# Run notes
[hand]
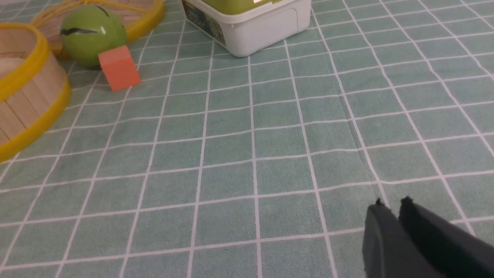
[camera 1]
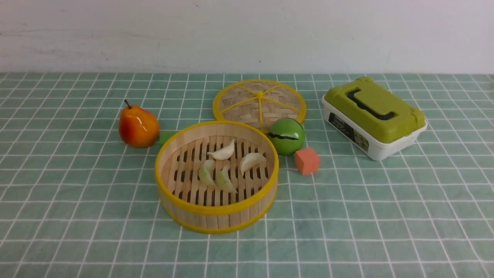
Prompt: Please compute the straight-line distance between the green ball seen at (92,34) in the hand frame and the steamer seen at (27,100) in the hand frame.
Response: 4.5 inches.

